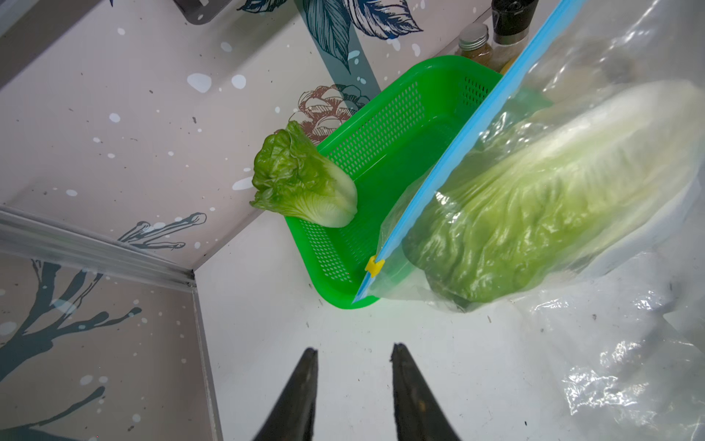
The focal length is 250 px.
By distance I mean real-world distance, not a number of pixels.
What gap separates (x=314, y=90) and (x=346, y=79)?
76 mm

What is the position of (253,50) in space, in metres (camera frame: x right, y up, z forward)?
(-0.166, 0.265, 0.423)

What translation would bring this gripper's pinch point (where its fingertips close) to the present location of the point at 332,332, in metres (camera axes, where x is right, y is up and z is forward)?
(-0.030, -0.124, 0.302)

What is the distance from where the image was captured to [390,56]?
1.816 ft

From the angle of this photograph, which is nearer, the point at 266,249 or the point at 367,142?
the point at 367,142

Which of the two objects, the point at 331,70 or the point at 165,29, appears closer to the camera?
the point at 165,29

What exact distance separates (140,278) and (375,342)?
508mm

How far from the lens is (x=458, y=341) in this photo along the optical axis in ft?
1.079

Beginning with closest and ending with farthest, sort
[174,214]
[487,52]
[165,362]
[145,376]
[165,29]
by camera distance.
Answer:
[165,29], [487,52], [145,376], [165,362], [174,214]

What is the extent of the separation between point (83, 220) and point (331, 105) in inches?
20.08

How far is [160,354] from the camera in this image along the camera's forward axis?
46.9 centimetres

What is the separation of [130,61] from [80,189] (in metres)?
0.222

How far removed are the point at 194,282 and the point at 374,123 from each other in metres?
0.553

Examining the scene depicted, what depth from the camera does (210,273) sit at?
55.7 centimetres

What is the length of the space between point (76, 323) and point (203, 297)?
18.5cm

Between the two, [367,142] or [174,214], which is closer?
[367,142]

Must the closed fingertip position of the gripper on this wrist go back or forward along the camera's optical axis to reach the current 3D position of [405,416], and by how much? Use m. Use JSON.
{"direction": "back", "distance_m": 0.022}

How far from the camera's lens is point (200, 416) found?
457mm

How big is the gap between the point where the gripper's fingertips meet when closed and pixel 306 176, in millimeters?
272

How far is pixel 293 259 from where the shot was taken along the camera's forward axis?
0.485 m

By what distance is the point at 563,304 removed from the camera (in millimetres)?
304

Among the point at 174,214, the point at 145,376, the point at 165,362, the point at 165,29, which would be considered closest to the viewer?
the point at 165,29

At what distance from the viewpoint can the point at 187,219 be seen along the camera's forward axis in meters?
0.544

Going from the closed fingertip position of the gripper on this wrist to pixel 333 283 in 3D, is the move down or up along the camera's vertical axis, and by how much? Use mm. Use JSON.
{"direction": "down", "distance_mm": 38}

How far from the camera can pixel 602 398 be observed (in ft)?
0.859

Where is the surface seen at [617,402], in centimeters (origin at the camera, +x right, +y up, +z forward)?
(27.7, -18.2, 25.6)

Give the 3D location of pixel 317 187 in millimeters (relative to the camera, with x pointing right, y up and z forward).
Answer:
(-49, 39, 362)
